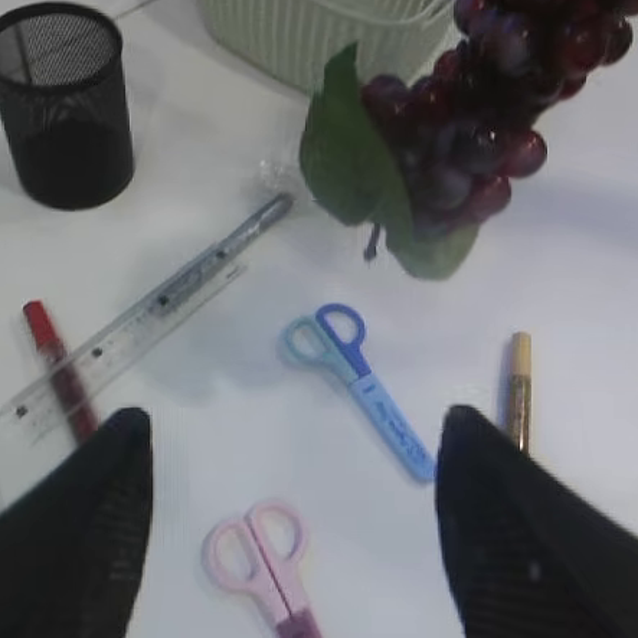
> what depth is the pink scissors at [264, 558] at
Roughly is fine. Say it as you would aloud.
Fourteen inches.
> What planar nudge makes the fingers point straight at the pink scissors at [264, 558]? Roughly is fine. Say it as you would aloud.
Left one inch, down eight inches.
